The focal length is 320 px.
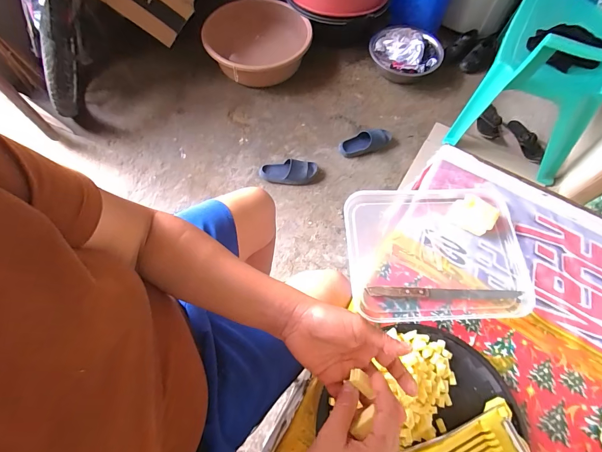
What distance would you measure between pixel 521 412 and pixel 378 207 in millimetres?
390

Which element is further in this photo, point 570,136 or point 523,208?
point 570,136

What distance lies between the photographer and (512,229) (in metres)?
0.60

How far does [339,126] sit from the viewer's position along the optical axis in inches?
66.60

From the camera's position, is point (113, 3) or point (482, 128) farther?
point (482, 128)

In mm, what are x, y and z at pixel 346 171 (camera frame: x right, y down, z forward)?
(224, -268, 1554)

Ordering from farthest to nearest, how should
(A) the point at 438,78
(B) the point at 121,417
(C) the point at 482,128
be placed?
(A) the point at 438,78, (C) the point at 482,128, (B) the point at 121,417

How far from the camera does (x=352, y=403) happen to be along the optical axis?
334mm

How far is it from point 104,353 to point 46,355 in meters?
0.04

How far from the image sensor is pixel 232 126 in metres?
1.63

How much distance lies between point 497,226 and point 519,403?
29.6 cm

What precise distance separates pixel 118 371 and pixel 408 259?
468mm

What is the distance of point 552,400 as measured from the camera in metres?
0.49

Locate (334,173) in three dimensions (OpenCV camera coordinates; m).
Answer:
(0.160, -0.252, 1.539)

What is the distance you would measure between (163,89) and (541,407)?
1.97 m

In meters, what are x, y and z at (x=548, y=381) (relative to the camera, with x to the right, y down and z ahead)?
(0.391, 0.244, 0.503)

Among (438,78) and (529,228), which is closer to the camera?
(529,228)

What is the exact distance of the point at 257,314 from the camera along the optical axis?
1.207 ft

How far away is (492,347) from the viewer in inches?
20.61

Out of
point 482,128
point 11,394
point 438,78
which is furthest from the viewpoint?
point 438,78

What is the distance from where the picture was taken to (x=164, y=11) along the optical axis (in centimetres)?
149.1

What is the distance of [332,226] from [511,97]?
1311 mm

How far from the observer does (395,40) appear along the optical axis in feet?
5.89
